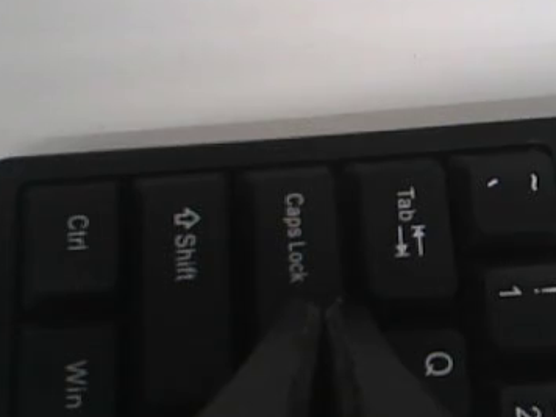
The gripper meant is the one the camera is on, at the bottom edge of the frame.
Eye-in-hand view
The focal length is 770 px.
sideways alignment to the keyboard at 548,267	3.8 cm to the right.
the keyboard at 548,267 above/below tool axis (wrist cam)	1.6 cm up.
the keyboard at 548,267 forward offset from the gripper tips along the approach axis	1.3 cm.
